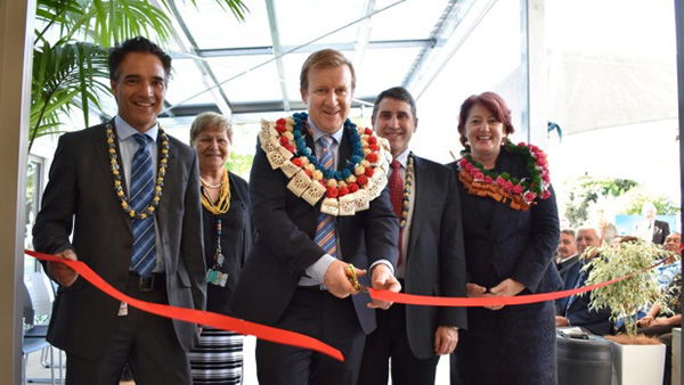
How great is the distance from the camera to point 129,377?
5.41m

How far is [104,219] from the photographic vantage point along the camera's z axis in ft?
7.06

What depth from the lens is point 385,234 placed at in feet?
7.52

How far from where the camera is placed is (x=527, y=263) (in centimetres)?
277

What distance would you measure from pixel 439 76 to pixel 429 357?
24.1 feet

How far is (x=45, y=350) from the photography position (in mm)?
6668

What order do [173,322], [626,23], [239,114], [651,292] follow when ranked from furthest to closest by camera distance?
[239,114] → [626,23] → [651,292] → [173,322]

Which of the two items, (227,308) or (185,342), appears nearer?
(185,342)

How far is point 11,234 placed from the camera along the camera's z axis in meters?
1.79

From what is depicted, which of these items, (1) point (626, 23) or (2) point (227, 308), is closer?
(2) point (227, 308)

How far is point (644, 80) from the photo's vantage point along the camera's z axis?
14.8 ft

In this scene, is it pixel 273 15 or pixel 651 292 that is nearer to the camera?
pixel 651 292

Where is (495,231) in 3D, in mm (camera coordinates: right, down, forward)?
(707, 181, 2840)

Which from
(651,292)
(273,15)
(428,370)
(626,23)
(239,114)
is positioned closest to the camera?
(428,370)

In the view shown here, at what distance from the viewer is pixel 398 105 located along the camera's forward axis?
2.84 metres

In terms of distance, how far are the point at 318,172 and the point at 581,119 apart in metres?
3.01

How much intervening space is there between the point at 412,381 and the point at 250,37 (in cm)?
625

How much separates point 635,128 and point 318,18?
4.07 m

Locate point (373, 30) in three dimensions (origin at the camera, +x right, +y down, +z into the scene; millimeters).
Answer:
(418, -2165, 8203)

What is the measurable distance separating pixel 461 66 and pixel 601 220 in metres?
2.76

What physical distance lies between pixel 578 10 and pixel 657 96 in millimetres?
1223

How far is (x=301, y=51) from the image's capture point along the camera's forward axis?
8570mm

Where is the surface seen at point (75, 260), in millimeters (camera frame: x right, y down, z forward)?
(-862, 220, 1993)
